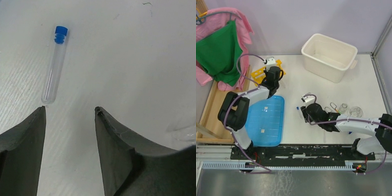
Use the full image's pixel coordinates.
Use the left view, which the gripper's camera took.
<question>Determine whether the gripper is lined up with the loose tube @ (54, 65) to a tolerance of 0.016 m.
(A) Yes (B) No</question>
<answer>(B) No</answer>
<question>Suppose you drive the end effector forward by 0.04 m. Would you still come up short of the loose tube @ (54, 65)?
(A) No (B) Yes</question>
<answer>(B) Yes</answer>
